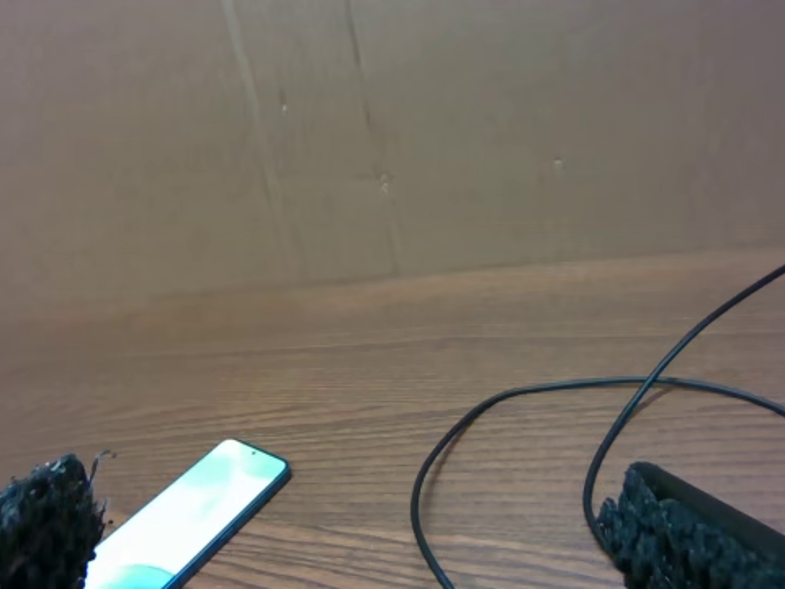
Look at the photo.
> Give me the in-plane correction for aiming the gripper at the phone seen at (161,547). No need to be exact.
13 cm to the left, 21 cm down.
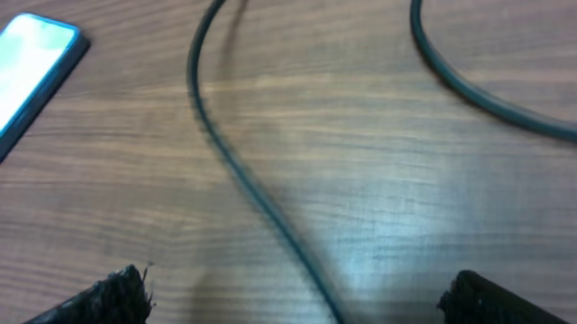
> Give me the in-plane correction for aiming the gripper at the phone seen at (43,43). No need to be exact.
17 cm to the left, 6 cm up.
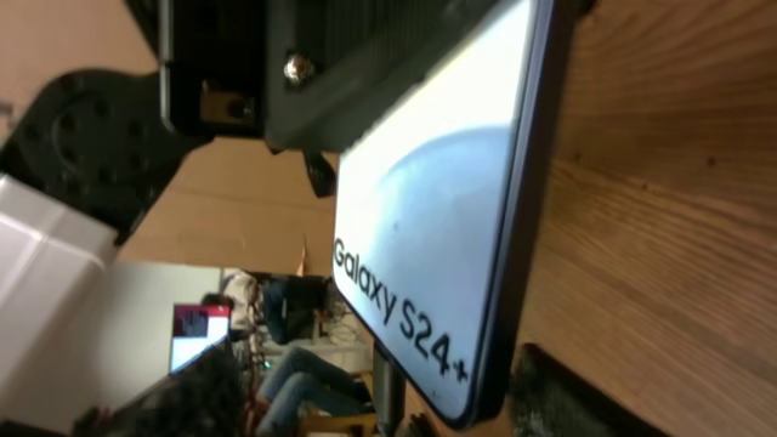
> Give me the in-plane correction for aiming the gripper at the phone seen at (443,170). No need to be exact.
1 cm to the right, 5 cm up.
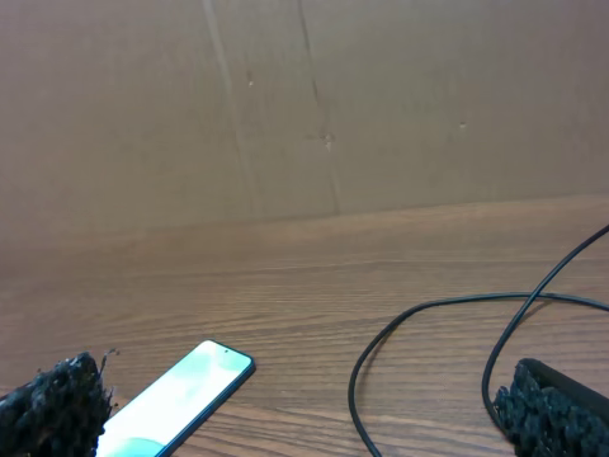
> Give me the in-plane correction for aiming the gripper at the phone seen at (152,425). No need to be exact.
13 cm to the left, 21 cm down.
